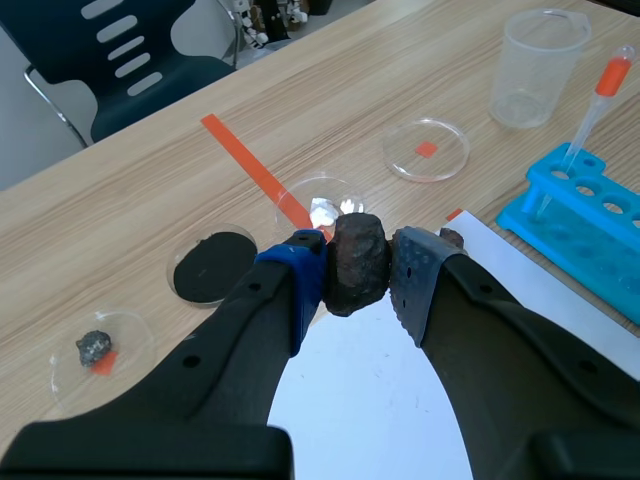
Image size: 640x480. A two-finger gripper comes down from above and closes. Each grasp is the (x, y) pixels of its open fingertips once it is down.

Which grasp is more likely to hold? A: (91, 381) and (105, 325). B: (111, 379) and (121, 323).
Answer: A

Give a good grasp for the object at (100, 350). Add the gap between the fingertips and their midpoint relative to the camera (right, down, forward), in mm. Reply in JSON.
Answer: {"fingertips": [[76, 354], [122, 349]], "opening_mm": 41, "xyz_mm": [-190, 89, 331]}

